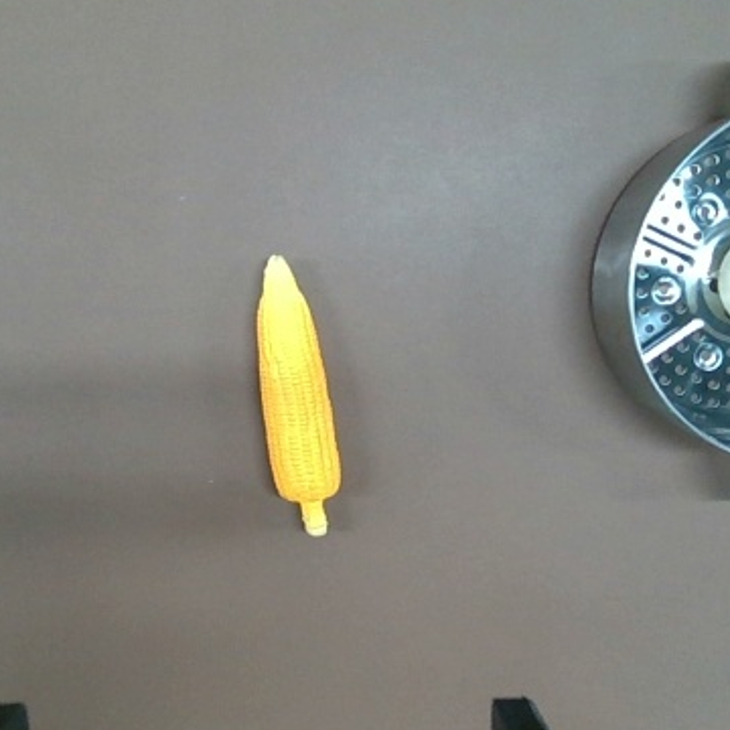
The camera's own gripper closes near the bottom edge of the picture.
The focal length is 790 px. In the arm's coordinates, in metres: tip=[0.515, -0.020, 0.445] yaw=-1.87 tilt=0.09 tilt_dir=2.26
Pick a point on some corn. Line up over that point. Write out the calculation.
Corn: at (299, 432)
Going straight down, the gripper lands at: (323, 400)
Error right in the image ~ -0.017 m
Error up in the image ~ -0.023 m
Image right, in the arm's axes = (cos(yaw), sin(yaw)) = (cos(-1.87), sin(-1.87)) = (-0.295, -0.956)
Image up, in the arm's axes = (-sin(yaw), cos(yaw)) = (0.956, -0.295)
Move = error right * image right + error up * image up = -0.017 * (-0.295, -0.956) + (-0.023) * (0.956, -0.295) = (-0.017, 0.023) m
Goal = tip + move = (0.515, -0.020) + (-0.017, 0.023) = (0.498, 0.003) m
Distance to move = sqrt((-0.017)**2 + 0.023**2) = 0.029 m
Lined up before the move (within 0.02 m)? 0.029 >= 0.02, so no
